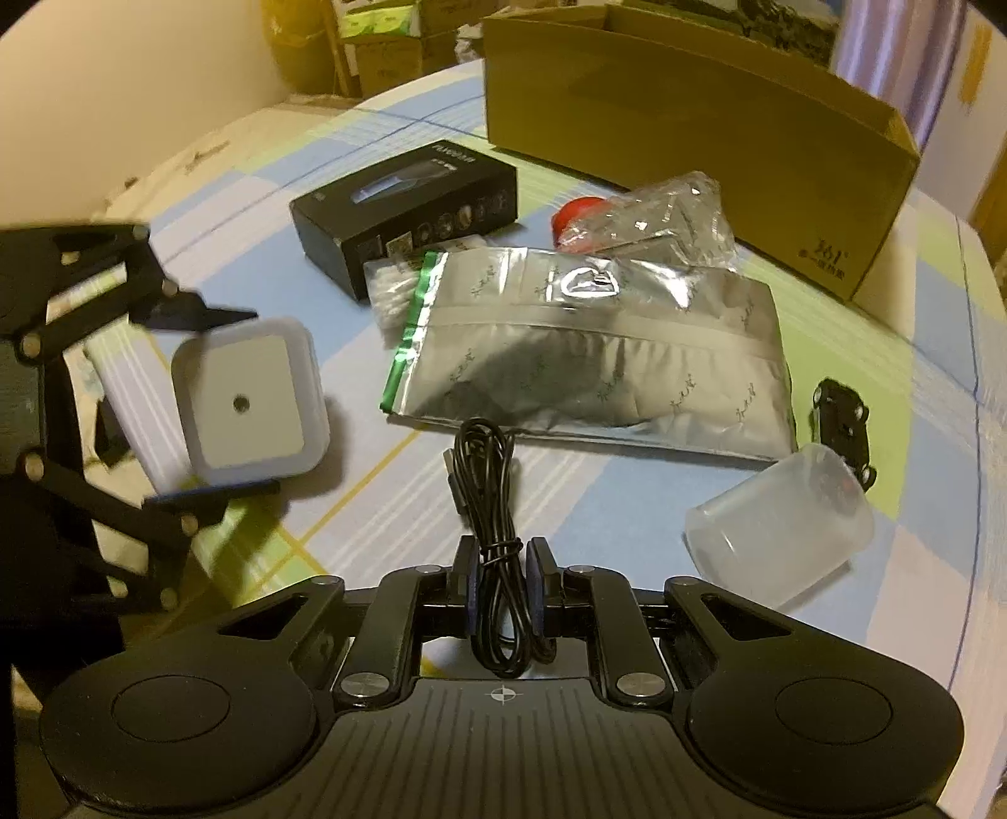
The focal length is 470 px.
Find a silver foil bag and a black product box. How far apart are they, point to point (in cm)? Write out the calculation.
Silver foil bag: at (540, 342), depth: about 18.1 cm
Black product box: at (438, 191), depth: about 23.7 cm
Gap in the image plane: about 11.2 cm
Depth gap = 23.7 - 18.1 = 5.6 cm
Distance = sqrt(gap in the image plane^2 + depth gap^2) = sqrt(11.2^2 + 5.6^2) = 12.5 cm
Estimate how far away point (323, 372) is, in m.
0.223
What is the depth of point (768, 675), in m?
0.053
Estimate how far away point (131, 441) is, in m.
0.204
